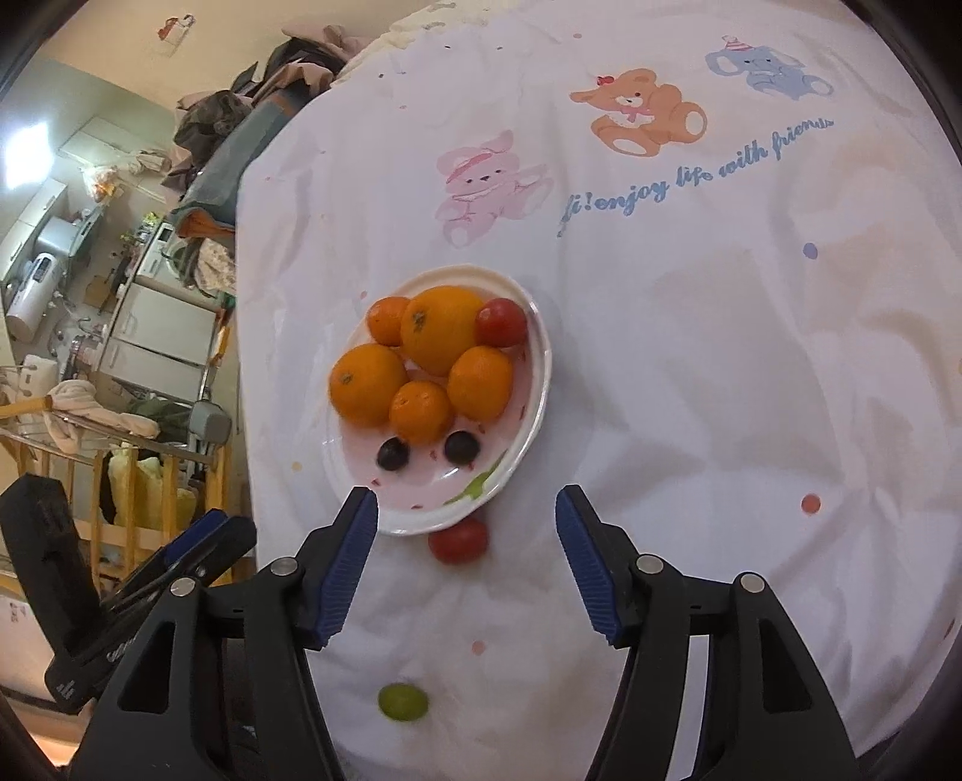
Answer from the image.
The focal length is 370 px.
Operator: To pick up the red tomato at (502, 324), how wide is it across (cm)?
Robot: approximately 3.0 centimetres
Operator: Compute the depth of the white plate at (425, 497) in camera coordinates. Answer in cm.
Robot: approximately 23.9 centimetres
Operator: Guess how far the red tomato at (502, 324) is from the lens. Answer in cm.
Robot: approximately 21.1 centimetres
